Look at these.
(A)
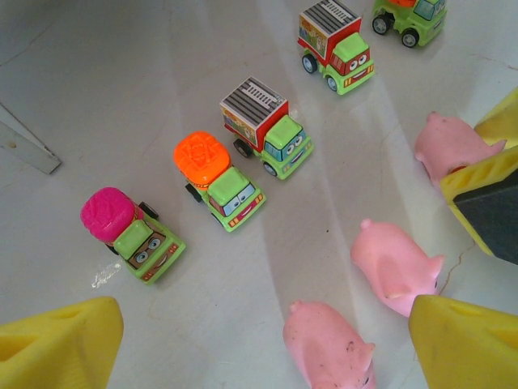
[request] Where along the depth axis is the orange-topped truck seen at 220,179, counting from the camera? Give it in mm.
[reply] 163
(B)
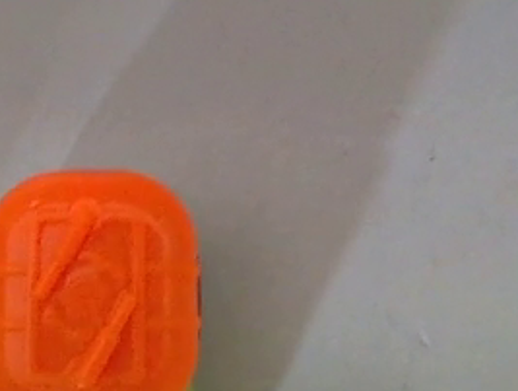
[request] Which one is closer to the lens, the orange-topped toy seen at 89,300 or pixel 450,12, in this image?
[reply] orange-topped toy seen at 89,300
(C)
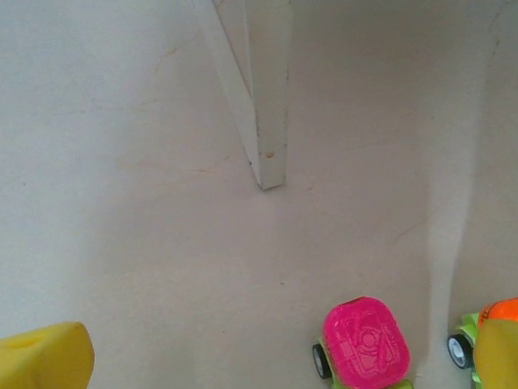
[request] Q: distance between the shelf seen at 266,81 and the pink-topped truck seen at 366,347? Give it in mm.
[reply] 89
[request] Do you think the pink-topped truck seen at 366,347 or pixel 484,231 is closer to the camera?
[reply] pink-topped truck seen at 366,347
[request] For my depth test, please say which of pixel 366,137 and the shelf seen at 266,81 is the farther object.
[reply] pixel 366,137
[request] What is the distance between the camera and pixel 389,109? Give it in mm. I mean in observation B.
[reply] 127
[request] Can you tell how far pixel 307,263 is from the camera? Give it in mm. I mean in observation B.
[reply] 122
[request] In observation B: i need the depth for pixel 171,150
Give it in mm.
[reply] 122
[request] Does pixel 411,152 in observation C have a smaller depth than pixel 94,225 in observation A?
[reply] No.
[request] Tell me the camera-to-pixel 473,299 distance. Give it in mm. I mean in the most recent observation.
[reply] 160
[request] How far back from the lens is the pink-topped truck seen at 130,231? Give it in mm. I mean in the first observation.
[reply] 159
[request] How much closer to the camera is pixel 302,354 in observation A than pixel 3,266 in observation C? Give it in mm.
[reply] 34
